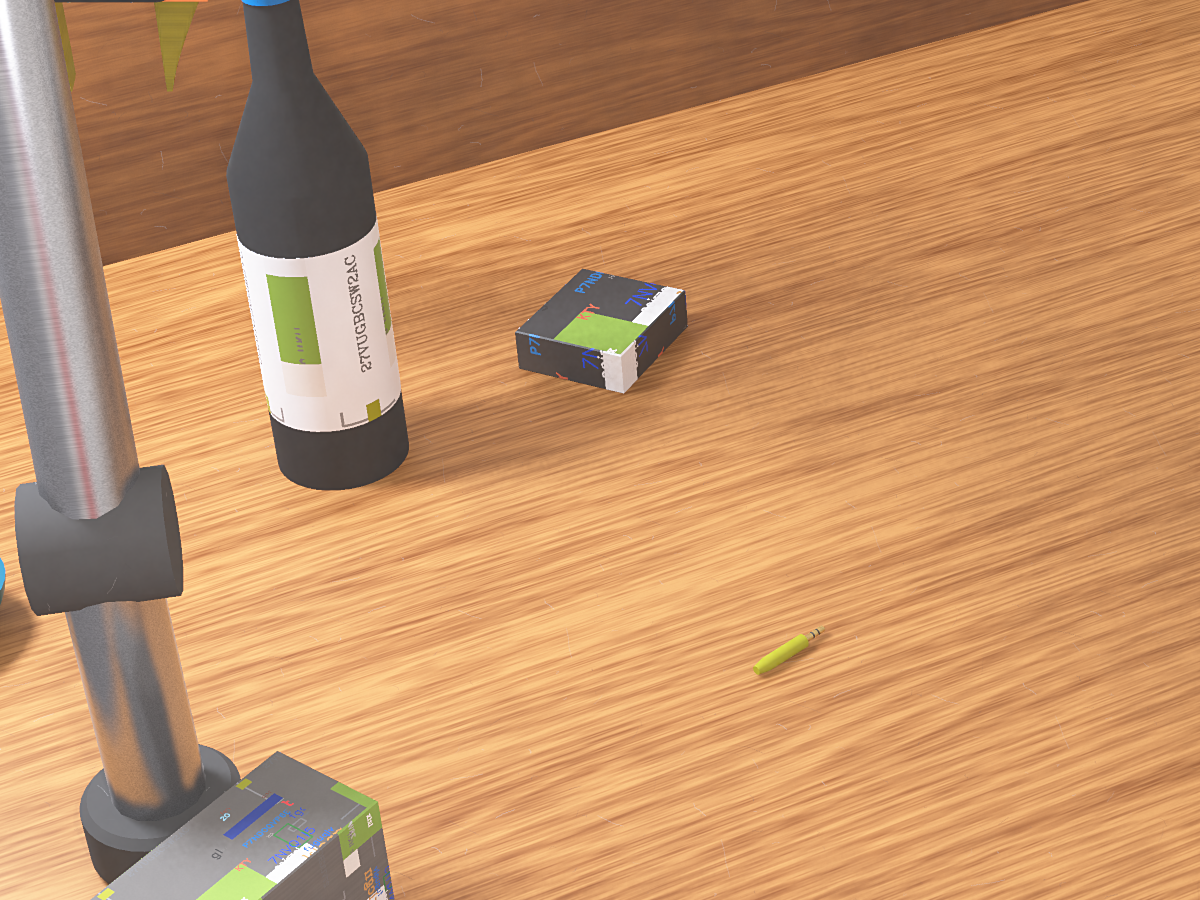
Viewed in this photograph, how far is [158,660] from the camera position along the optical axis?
3.505ft

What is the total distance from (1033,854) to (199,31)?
34.88 inches

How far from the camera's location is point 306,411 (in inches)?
53.26

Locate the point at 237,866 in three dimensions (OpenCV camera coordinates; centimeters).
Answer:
(-15.2, 17.4, 102.6)

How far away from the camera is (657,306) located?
1.469 m

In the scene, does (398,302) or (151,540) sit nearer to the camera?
(151,540)

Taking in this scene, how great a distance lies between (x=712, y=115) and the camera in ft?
5.696

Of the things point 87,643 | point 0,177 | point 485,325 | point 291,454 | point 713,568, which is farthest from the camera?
point 485,325

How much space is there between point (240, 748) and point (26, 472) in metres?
0.300

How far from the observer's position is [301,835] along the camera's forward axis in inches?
40.89

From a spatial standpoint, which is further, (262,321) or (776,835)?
(262,321)

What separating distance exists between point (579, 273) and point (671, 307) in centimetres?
7.1

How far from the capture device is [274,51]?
1.255m

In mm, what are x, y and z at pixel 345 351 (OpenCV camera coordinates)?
(-138, -54, 1333)

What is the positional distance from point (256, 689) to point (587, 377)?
1.031 ft

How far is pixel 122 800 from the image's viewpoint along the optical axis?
110.8 centimetres

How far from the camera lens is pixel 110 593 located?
1.032 metres
